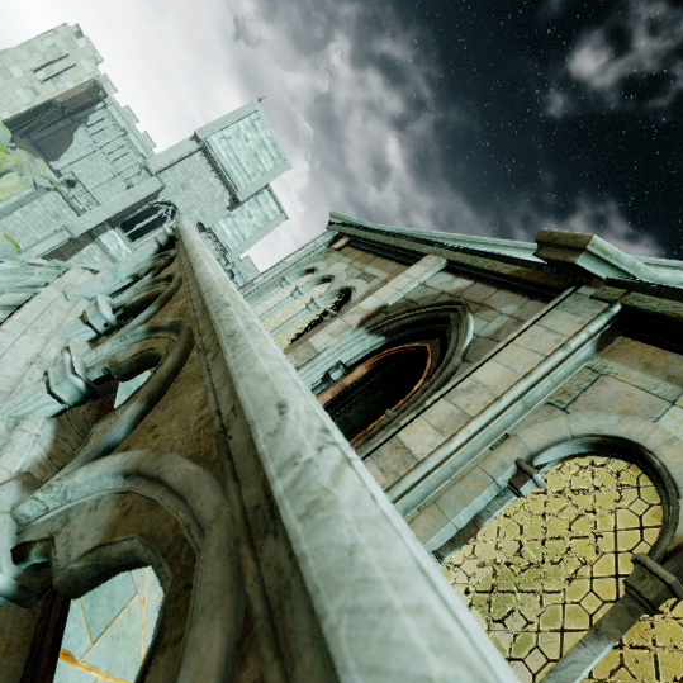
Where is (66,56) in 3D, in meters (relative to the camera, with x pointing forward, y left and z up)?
(43.48, 28.51, 29.76)

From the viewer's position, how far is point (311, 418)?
0.54m

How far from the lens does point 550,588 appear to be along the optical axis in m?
13.0

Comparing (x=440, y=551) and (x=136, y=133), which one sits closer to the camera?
(x=440, y=551)

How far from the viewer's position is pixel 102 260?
29297 mm

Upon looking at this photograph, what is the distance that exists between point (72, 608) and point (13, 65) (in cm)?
5845

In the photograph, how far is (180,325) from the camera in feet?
5.01

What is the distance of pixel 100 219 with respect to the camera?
25681 millimetres

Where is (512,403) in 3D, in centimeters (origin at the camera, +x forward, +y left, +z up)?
(339, -147, -53)

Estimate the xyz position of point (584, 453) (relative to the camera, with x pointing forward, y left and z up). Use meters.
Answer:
(2.90, -1.80, -0.82)

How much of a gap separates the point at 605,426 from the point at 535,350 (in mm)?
916

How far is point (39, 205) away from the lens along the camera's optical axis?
27954mm

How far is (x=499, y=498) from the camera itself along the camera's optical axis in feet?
9.77

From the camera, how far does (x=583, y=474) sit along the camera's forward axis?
1390 cm

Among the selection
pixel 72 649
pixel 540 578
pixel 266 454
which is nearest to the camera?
pixel 266 454

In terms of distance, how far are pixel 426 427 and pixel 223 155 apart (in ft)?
104

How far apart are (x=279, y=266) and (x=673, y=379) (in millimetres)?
7998

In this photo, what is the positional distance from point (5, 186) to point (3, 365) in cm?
5216

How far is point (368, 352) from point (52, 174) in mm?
65485

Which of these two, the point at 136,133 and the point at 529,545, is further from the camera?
the point at 136,133

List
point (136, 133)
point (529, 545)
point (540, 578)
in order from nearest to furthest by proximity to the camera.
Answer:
1. point (540, 578)
2. point (529, 545)
3. point (136, 133)

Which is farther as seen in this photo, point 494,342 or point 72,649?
point 494,342

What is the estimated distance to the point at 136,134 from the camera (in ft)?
190
